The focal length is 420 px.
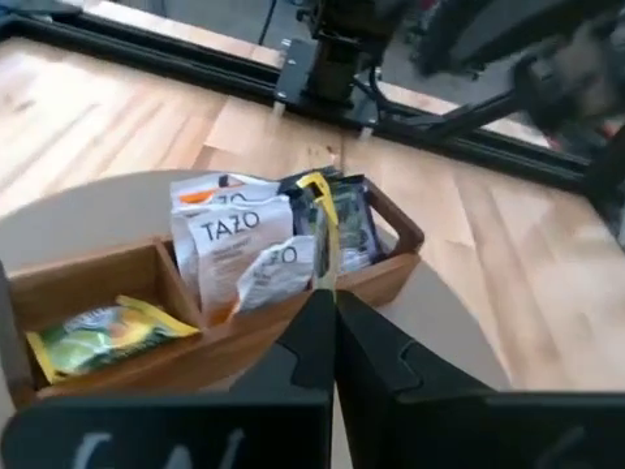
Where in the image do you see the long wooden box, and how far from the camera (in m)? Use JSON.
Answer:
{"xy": [201, 341], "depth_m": 0.205}

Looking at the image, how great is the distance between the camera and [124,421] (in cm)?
3.3

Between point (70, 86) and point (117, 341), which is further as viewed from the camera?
point (70, 86)

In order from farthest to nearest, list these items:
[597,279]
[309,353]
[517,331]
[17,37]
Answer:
[17,37], [597,279], [517,331], [309,353]

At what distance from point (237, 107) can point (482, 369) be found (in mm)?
363

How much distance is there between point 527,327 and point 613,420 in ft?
1.157

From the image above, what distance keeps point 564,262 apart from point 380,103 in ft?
0.896

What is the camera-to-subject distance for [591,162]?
0.550 meters

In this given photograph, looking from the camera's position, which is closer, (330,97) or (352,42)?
(352,42)

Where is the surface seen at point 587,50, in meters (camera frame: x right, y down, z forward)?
(0.109, -0.073, 0.171)

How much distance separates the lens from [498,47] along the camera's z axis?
164 mm

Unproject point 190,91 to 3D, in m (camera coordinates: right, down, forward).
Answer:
(-0.139, -0.162, 0.475)

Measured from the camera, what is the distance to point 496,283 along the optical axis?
0.378 meters

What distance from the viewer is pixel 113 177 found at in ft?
1.105

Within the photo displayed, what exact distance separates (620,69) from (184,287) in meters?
0.212

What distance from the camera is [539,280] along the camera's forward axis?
0.398 m

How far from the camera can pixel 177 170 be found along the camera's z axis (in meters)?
0.370

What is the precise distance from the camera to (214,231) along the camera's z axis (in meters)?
0.219
